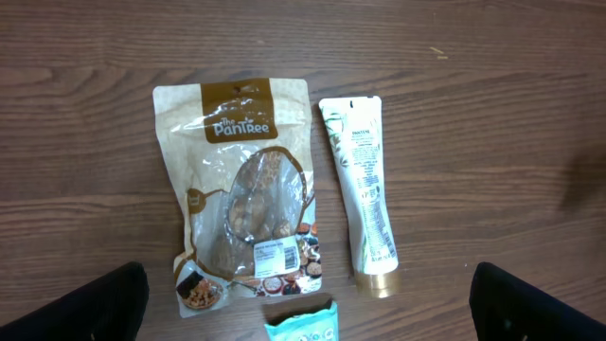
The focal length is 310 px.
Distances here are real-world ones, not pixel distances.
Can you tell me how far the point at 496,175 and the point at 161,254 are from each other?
409mm

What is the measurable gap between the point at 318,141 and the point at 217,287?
0.18m

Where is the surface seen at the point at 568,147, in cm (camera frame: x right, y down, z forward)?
(35.9, -3.3, 41.3)

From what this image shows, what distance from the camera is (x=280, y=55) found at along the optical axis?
33.1 cm

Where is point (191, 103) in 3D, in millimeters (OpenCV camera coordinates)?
(-107, -64, 291)

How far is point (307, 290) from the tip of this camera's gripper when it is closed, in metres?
0.26

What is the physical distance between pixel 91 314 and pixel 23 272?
0.32m

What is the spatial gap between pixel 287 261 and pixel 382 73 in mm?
236

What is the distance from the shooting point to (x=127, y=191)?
30.6 centimetres

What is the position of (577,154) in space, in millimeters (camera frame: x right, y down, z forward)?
(373, -23, 416)

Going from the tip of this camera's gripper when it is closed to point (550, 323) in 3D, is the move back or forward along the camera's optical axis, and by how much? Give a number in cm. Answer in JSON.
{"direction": "back", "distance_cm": 3.3}

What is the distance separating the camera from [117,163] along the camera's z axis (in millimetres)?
303

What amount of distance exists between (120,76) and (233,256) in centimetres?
20.9

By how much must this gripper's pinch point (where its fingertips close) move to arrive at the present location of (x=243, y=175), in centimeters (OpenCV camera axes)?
(-5.8, -3.0, 20.3)

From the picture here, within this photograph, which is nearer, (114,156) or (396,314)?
(114,156)

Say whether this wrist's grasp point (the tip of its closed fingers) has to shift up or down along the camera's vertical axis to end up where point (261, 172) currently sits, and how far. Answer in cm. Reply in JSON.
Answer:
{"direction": "up", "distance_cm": 3.2}

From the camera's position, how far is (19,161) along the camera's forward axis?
28.6cm

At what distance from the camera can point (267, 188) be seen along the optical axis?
1.019 feet

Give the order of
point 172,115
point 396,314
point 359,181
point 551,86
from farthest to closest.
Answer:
point 551,86, point 396,314, point 359,181, point 172,115

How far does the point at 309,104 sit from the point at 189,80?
12.6 centimetres

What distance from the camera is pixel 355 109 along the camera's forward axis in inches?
13.03

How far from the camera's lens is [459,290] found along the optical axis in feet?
1.27

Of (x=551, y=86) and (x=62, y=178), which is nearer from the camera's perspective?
(x=62, y=178)

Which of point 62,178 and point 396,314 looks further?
point 396,314

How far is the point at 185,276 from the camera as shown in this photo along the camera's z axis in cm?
29.2

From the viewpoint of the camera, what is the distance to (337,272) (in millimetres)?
354

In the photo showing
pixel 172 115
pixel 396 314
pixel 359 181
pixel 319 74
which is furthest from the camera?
pixel 396 314
